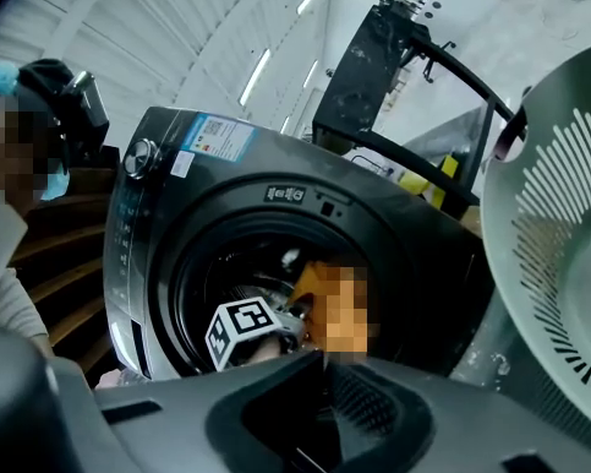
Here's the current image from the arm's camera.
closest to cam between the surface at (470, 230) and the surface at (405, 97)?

The surface at (470, 230)

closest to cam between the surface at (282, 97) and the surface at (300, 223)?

The surface at (300, 223)

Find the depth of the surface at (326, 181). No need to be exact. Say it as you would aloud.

Twenty-six centimetres

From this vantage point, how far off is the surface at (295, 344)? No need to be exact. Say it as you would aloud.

Twenty-four centimetres

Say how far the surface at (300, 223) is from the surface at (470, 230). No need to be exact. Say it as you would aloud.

Thirty-four centimetres

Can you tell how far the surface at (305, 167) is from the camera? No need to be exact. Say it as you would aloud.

Twenty-six centimetres

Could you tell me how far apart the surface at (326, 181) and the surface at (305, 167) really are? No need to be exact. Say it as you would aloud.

Four centimetres

